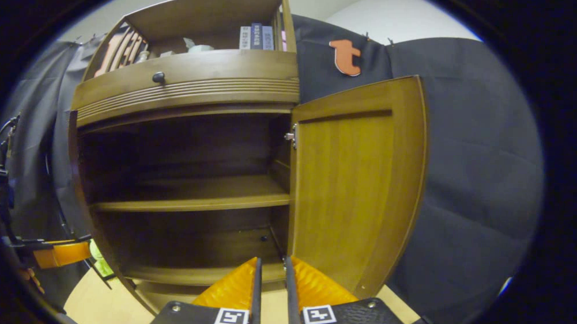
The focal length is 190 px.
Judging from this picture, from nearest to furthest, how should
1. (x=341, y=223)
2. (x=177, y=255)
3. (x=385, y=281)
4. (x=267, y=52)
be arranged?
(x=385, y=281) < (x=341, y=223) < (x=267, y=52) < (x=177, y=255)

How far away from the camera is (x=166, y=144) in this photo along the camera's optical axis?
56.3 centimetres

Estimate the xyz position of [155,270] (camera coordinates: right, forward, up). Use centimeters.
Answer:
(-40.1, 36.1, -36.6)

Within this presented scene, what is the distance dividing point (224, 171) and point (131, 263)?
505 mm

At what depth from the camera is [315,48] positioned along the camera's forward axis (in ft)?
2.71

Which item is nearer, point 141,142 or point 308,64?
point 141,142

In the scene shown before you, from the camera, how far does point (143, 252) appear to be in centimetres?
42.9

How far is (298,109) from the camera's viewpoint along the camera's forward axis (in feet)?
1.08

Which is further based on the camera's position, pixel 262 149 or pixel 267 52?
pixel 262 149

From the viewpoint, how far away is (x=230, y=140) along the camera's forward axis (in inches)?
24.85

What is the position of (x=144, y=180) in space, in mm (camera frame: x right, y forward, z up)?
(-518, 526, -60)

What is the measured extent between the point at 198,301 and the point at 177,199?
0.38m

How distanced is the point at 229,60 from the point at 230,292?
1.289ft

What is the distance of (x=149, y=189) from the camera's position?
44.1 cm

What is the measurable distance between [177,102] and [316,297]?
1.177 ft

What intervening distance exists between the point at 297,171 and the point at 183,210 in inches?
10.17

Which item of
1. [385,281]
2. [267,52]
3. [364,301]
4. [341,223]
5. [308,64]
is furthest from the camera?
[308,64]

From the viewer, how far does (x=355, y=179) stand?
19.9 cm

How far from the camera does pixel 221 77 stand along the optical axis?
29.8 cm

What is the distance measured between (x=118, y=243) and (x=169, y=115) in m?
0.47

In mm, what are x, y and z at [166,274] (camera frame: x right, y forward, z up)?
(-353, 360, -369)

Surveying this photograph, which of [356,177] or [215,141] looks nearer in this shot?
[356,177]

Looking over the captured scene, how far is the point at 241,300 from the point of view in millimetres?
71
